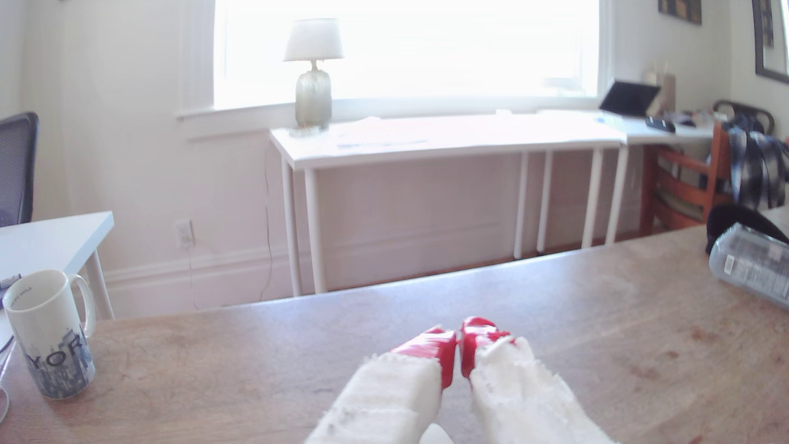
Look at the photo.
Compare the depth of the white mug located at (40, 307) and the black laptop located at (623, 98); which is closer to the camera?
the white mug
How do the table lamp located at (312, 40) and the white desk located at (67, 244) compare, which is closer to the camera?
the white desk
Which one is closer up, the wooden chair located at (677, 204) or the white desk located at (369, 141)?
the white desk
